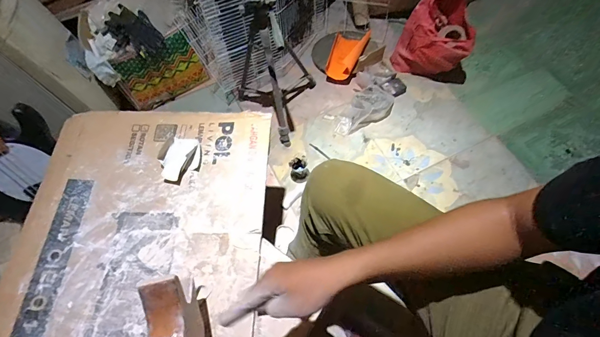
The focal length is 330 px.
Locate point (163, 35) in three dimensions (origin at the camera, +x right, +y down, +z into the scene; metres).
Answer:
(-0.487, -0.475, 1.191)

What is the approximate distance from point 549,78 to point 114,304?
5.327 ft

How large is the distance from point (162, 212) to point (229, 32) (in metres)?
0.703

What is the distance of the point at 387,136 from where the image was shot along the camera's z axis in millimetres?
1262

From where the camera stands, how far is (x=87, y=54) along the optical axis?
1154mm

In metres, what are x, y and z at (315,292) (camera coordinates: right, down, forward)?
(0.017, 0.142, 0.379)

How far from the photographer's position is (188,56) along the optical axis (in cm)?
129.3

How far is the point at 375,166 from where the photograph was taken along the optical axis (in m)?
1.218

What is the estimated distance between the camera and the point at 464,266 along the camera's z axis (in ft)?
1.298

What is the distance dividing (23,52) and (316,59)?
3.355 feet

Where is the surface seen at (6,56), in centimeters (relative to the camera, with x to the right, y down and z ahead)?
(-82.0, -31.4, 93.1)

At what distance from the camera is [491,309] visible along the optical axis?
45.4cm

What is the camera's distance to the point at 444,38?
1179 mm

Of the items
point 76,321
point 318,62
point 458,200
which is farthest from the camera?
point 318,62

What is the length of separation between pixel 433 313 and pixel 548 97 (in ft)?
3.940

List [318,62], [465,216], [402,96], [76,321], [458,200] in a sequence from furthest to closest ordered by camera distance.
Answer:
[318,62] → [402,96] → [458,200] → [76,321] → [465,216]

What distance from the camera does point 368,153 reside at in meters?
1.234

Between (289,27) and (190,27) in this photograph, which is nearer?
(190,27)

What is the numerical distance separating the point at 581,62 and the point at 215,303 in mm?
1618

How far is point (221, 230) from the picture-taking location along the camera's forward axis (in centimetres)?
71.3

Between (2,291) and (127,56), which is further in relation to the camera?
(127,56)

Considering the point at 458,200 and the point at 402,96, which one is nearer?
the point at 458,200

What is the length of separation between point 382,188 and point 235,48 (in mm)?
894
